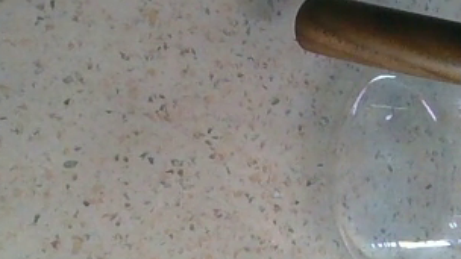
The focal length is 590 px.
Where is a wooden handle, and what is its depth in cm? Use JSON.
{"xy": [358, 32], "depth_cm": 20.2}
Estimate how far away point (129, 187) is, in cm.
20.2
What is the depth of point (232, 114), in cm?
23.3
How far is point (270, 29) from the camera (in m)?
0.25
